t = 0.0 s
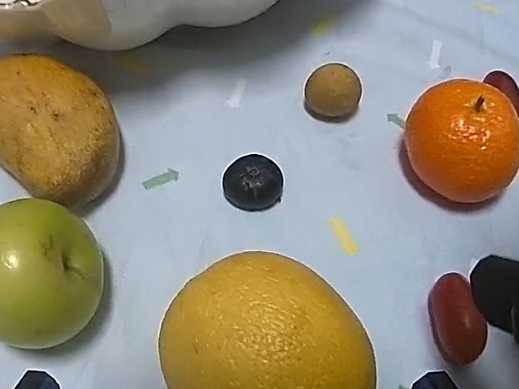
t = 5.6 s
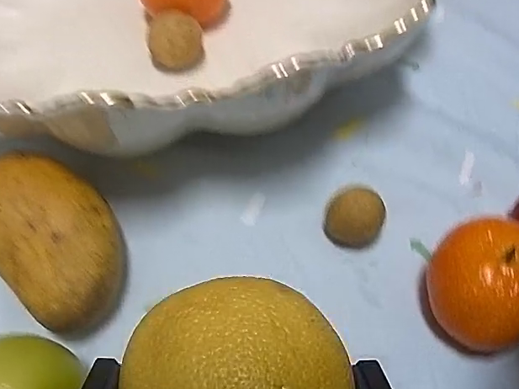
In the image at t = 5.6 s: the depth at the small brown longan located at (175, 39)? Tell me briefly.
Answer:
Depth: 217 mm.
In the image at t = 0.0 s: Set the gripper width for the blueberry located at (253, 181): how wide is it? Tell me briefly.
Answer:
Close to 22 mm.
